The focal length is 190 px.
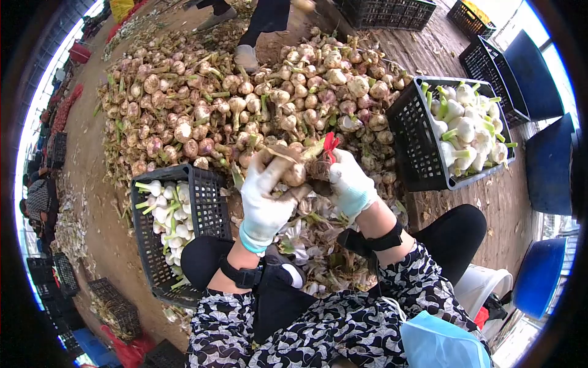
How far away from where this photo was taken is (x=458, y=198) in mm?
514

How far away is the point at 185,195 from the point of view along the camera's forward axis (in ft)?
1.730

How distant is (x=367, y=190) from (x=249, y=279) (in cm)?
22.3

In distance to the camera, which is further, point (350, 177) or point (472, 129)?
point (472, 129)

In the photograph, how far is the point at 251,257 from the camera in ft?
0.849

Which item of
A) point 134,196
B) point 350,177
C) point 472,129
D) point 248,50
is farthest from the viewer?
point 248,50

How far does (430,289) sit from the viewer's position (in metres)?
0.192

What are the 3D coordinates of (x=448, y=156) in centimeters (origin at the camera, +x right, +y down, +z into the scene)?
(36.1, -4.9, 33.9)

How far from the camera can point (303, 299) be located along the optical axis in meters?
0.382

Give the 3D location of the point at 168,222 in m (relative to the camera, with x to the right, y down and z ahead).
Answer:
(-0.430, 0.154, 0.511)

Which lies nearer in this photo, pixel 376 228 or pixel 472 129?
pixel 376 228

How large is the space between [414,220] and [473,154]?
330mm

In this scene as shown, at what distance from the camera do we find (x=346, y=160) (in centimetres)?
27.0

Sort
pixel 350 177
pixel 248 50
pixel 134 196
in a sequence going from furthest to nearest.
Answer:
pixel 248 50 > pixel 134 196 > pixel 350 177

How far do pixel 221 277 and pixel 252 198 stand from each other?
145mm

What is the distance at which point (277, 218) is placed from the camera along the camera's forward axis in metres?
0.250

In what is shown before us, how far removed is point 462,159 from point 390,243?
0.975ft

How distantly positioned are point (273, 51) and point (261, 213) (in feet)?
2.617

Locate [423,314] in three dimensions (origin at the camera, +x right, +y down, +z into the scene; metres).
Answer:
(0.132, 0.145, 0.123)

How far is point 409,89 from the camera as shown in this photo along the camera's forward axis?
0.395 m

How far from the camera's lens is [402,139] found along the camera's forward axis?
0.527 meters

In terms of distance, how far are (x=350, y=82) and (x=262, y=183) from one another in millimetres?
458
